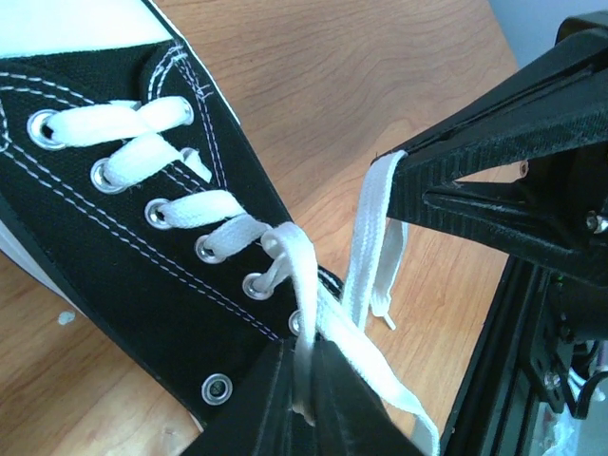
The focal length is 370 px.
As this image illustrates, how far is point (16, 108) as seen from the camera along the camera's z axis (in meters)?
0.088

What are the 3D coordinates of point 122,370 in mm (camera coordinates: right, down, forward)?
(-60, 47, 124)

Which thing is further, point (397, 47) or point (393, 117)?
point (397, 47)

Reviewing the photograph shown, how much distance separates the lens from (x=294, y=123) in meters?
0.201

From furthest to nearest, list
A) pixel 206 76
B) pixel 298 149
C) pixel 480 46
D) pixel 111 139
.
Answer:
pixel 480 46
pixel 298 149
pixel 206 76
pixel 111 139

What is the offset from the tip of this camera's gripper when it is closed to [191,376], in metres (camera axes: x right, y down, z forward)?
(-0.032, 0.008, 0.012)

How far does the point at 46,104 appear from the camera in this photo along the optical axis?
0.295ft

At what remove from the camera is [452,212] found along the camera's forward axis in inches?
4.59

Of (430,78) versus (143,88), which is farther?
(430,78)

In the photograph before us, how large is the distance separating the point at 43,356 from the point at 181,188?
0.225ft

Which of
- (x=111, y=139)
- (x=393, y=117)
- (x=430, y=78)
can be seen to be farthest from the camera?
(x=430, y=78)

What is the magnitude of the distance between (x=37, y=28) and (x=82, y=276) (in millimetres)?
65

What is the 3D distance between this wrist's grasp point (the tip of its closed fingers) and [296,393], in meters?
0.013

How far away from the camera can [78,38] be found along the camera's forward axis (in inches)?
3.95

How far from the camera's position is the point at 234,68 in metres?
0.182

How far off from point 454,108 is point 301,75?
179 mm

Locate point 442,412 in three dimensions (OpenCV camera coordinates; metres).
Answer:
(0.087, 0.113, 0.227)

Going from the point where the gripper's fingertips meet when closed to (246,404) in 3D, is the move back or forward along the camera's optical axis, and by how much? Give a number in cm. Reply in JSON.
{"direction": "back", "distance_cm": 3.2}

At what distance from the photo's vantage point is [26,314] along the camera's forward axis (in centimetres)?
11.2

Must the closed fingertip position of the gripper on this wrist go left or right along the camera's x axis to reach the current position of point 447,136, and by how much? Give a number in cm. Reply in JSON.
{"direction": "right", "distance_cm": 4.5}

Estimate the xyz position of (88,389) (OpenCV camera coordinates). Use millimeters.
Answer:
(-68, 51, 117)

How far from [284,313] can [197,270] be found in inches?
1.15

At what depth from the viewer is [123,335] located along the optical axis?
102 millimetres

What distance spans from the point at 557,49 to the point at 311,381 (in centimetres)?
12.1

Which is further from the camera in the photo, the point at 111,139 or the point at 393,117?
the point at 393,117

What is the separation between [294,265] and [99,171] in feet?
0.187

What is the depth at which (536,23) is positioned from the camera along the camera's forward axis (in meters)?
0.491
